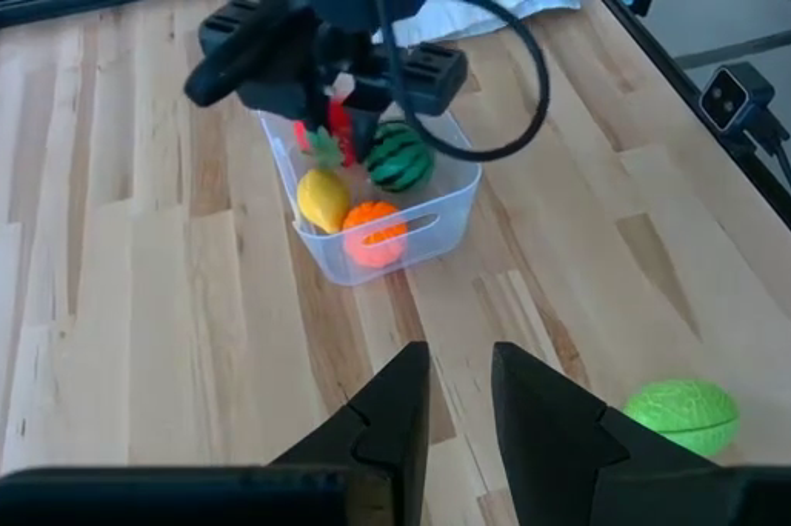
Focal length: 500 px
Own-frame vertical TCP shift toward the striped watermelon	up
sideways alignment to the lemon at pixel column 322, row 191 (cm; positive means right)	-9.1
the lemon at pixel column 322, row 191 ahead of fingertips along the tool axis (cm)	29.5
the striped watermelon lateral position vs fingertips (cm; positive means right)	-3.0
